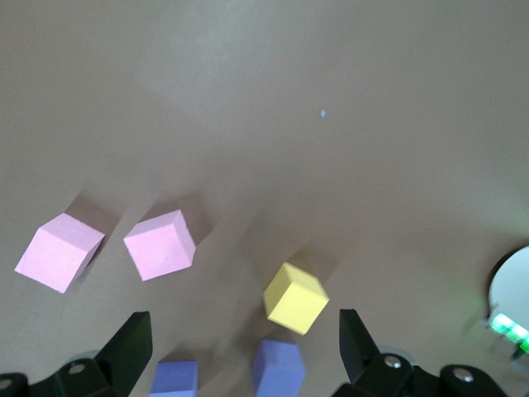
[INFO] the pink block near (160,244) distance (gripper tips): 25.1 centimetres
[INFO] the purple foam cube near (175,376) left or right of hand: left
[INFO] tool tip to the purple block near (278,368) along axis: 26.2 centimetres
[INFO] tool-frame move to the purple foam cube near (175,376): 12.0 centimetres left / 23.3 centimetres down / 27.7 centimetres forward
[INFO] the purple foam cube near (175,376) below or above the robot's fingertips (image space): below
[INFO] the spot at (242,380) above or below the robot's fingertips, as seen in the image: below
